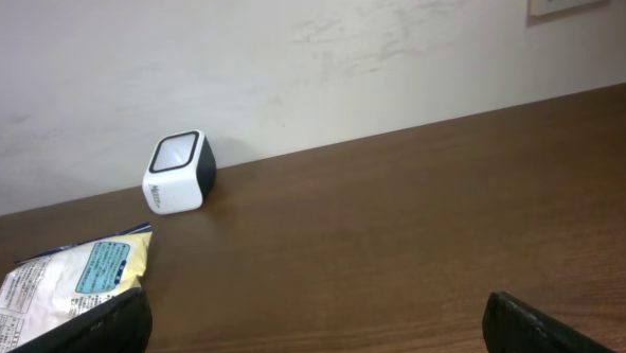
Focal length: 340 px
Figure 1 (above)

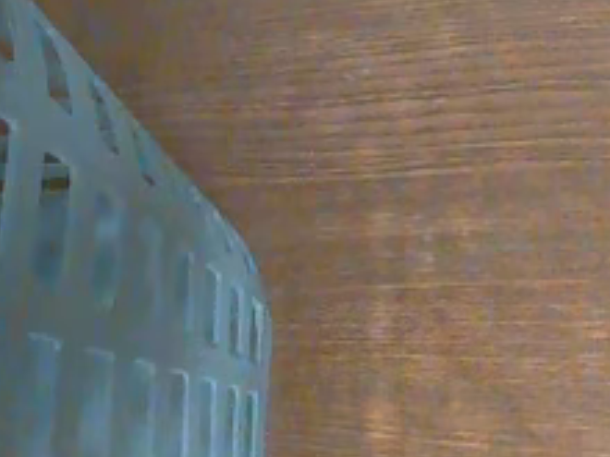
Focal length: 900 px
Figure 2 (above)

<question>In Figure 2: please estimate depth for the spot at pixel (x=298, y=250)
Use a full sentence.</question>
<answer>The spot at pixel (x=298, y=250) is at a depth of 36.8 centimeters.</answer>
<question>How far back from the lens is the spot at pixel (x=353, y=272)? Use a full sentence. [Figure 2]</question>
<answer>The distance from the camera to the spot at pixel (x=353, y=272) is 35.8 centimeters.</answer>
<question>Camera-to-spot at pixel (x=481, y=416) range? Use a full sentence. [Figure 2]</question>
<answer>The spot at pixel (x=481, y=416) appears at a camera distance of 32.7 centimeters.</answer>
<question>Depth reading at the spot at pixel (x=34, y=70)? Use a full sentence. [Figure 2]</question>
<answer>From where the picture was taken, the spot at pixel (x=34, y=70) is about 17.5 centimeters away.</answer>
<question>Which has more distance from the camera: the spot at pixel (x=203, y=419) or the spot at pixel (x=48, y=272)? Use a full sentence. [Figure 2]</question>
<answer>Between the spot at pixel (x=48, y=272) and the spot at pixel (x=203, y=419), the one lying at greater depth is the spot at pixel (x=203, y=419).</answer>
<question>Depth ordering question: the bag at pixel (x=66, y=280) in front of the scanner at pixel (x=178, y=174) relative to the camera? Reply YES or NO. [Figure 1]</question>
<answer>YES</answer>
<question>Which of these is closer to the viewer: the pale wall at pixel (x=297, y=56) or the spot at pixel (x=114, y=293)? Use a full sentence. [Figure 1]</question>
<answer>For the pale wall at pixel (x=297, y=56) versus the spot at pixel (x=114, y=293), closer to the camera is the spot at pixel (x=114, y=293).</answer>
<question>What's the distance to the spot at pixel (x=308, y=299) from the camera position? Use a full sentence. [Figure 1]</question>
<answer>Judging by eye, the spot at pixel (x=308, y=299) is 32.4 centimeters from the camera.</answer>
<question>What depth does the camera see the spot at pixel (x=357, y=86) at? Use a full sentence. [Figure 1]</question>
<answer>Along the camera's viewing axis, the spot at pixel (x=357, y=86) is 58.5 centimeters out.</answer>
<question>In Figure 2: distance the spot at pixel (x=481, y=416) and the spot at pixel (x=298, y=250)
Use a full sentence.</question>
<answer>The distance of the spot at pixel (x=481, y=416) from the spot at pixel (x=298, y=250) is about 9.9 centimeters.</answer>
